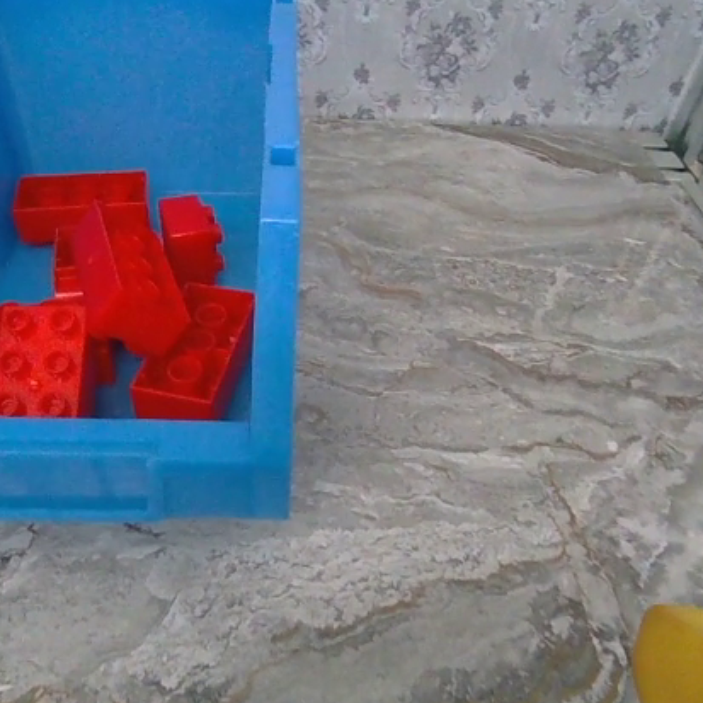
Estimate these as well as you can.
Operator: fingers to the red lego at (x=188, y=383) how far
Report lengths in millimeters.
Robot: Around 162 mm, I'd say.
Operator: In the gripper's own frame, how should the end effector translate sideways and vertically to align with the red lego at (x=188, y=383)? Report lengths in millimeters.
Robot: Go 42 mm left and 30 mm down.
